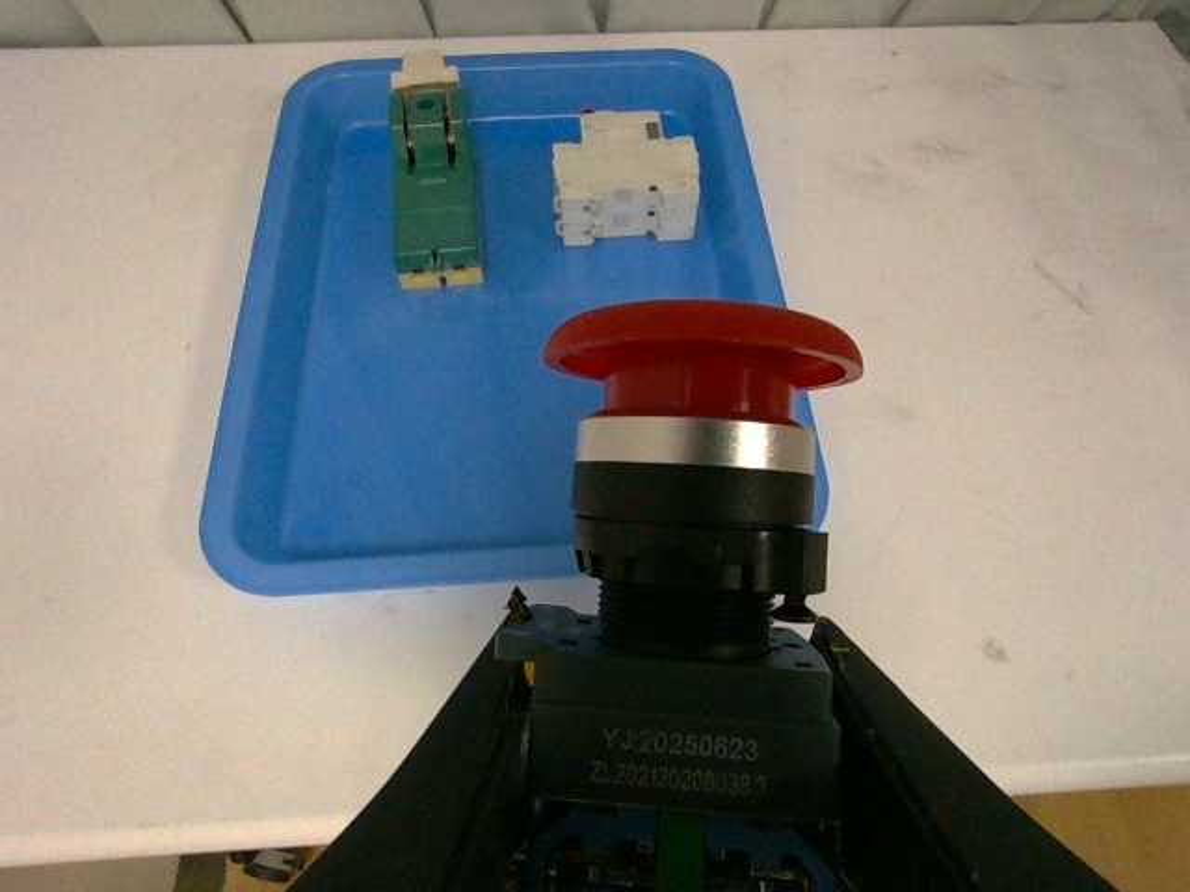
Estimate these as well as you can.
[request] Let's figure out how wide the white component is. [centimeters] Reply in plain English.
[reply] About 7.4 centimetres, judging by the image.
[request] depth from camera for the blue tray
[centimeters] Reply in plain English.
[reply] Looks like 34.5 centimetres.
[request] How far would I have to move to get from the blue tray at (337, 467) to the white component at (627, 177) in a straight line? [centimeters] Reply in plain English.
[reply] About 20.6 centimetres, straight-line.
